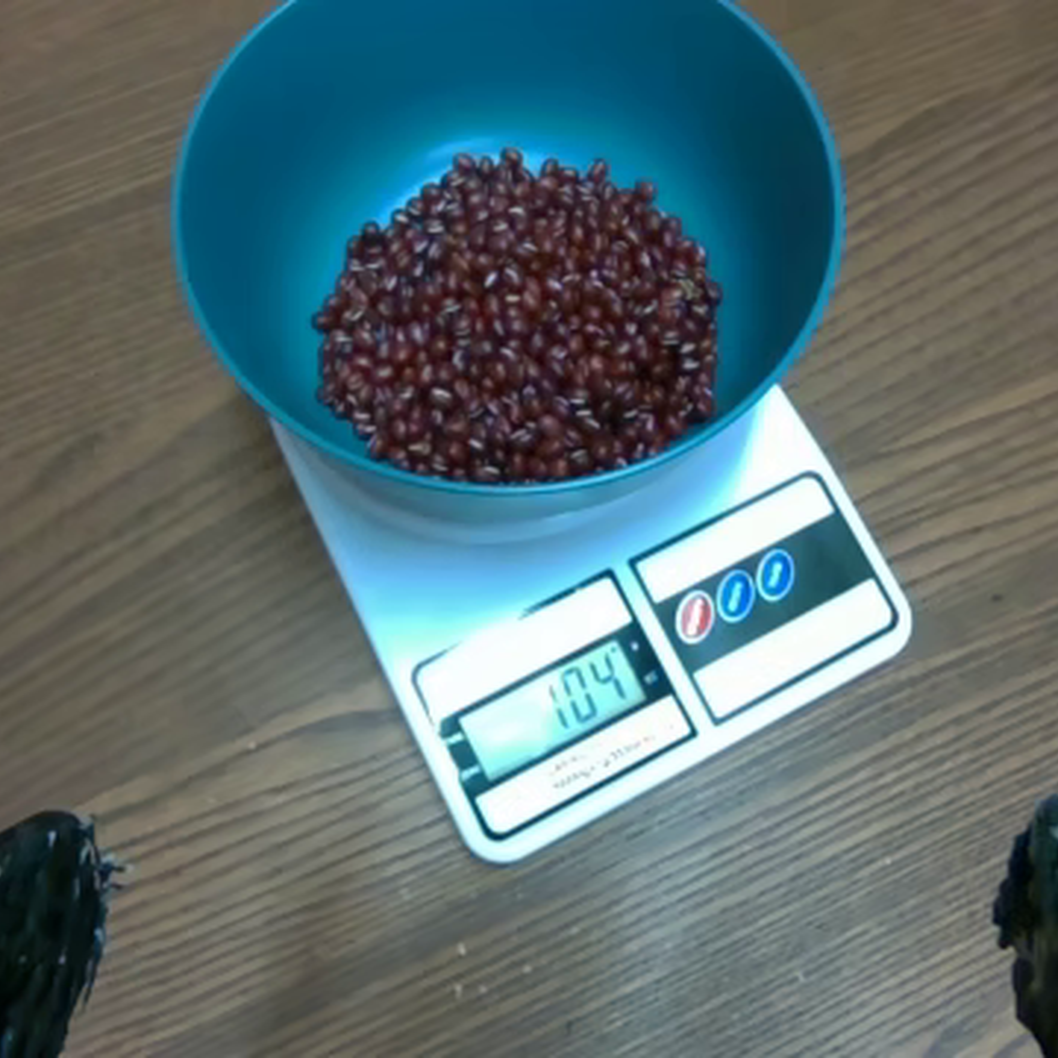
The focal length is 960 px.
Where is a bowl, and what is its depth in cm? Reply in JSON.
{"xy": [371, 86], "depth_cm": 28.7}
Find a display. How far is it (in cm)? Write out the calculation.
Position in the image: (586, 689)
Edge pixels: (475, 748), (633, 670)
Size in the image = sqrt((633 - 475)^2 + (748 - 670)^2) = 176 px
True size ≈ 5.2 cm
Depth = focal length * true size / size in the image = 960 * 5.2 / 176 = 28.4 cm
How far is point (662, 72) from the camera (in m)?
0.285
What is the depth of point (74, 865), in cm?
9.3
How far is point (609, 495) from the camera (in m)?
0.245
